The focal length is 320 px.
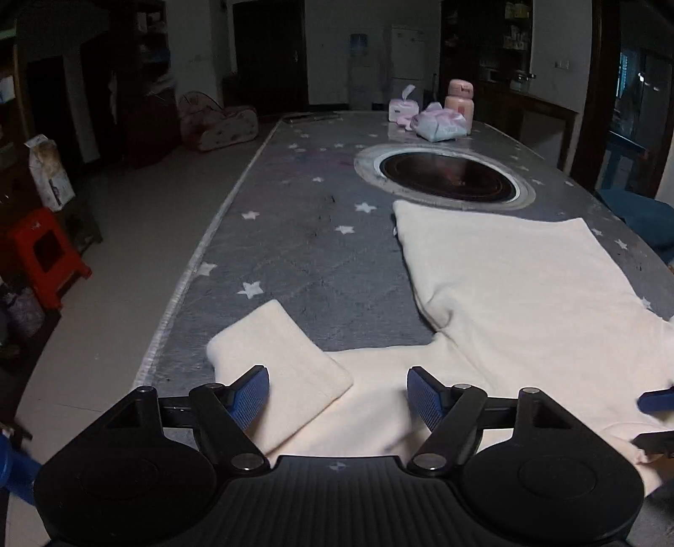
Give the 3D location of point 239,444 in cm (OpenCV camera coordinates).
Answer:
(-2.3, 3.5, 6.5)

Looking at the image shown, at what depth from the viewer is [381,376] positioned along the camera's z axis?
0.186 m

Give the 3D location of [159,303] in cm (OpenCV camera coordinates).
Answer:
(-79.5, 3.0, 122.9)

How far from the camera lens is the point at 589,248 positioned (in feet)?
0.966

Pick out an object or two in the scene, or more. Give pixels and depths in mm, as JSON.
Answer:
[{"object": "grey star-print table", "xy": [295, 252], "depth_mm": 303}]

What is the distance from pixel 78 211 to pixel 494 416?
7.323 ft

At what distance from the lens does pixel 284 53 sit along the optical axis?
3.454m

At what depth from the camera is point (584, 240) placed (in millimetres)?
305

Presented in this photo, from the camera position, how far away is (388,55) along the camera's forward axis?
10.946 ft

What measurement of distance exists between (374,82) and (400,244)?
4.640m

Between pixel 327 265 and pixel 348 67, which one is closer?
pixel 327 265

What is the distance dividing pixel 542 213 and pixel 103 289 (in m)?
1.800

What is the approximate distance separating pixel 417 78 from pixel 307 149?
4.165m

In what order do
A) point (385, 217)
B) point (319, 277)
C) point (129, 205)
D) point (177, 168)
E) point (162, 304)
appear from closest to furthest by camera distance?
point (319, 277) → point (385, 217) → point (162, 304) → point (129, 205) → point (177, 168)

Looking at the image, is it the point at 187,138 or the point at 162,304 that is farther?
the point at 187,138

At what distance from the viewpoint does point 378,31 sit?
10.718 ft

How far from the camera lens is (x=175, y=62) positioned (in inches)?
104.31

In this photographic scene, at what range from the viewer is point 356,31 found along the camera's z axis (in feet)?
10.781
